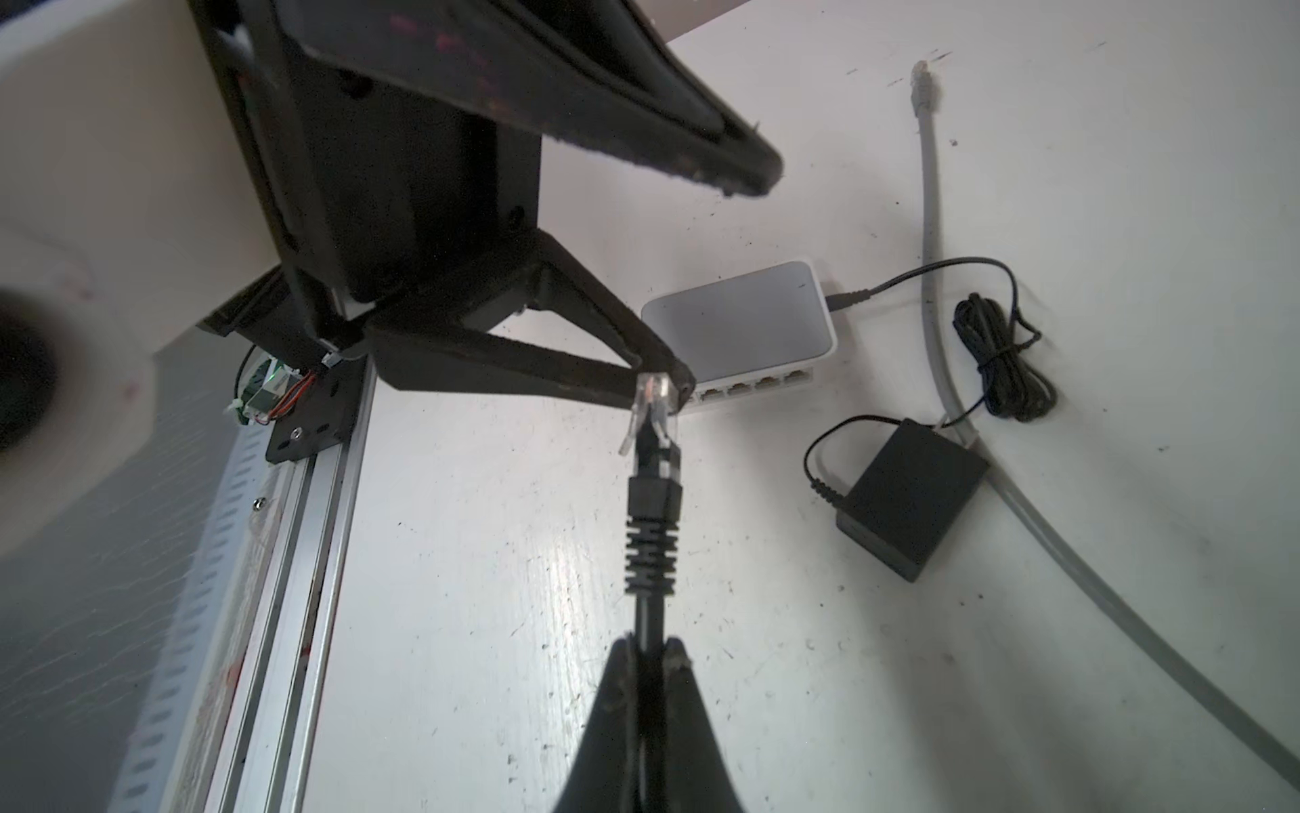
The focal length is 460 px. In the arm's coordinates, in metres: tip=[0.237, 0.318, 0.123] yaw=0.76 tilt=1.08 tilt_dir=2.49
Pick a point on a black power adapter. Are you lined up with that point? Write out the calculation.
Black power adapter: at (908, 493)
Going straight down, the gripper lands at: (720, 693)
Offset right in the picture ≈ 0.083 m
Offset up in the picture ≈ 0.059 m
Picture right, in the arm's axes = (cos(yaw), sin(yaw)) = (cos(0.76), sin(0.76)) = (0.725, 0.689)
Picture up, in the arm's axes = (-sin(yaw), cos(yaw)) = (-0.689, 0.725)
Move = offset right × picture right + offset up × picture up = 0.083 × (0.725, 0.689) + 0.059 × (-0.689, 0.725) = (0.020, 0.100) m
Goal = tip + move = (0.237, 0.318) + (0.020, 0.100) = (0.257, 0.418) m
Length of the move = √(0.020² + 0.100²) = 0.102 m
Lined up (within 0.02 m)? 0.102 ≥ 0.02, so no
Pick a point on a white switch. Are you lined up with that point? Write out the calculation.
White switch: at (739, 324)
Going straight down, the gripper lands at: (720, 693)
Offset right in the picture ≈ 0.028 m
Offset up in the picture ≈ 0.161 m
Picture right, in the arm's axes = (cos(yaw), sin(yaw)) = (cos(0.76), sin(0.76)) = (0.725, 0.689)
Picture up, in the arm's axes = (-sin(yaw), cos(yaw)) = (-0.689, 0.725)
Move = offset right × picture right + offset up × picture up = 0.028 × (0.725, 0.689) + 0.161 × (-0.689, 0.725) = (-0.091, 0.136) m
Goal = tip + move = (0.237, 0.318) + (-0.091, 0.136) = (0.146, 0.454) m
Length of the move = √((-0.091)² + 0.136²) = 0.164 m
Lined up (within 0.02 m)? 0.164 ≥ 0.02, so no
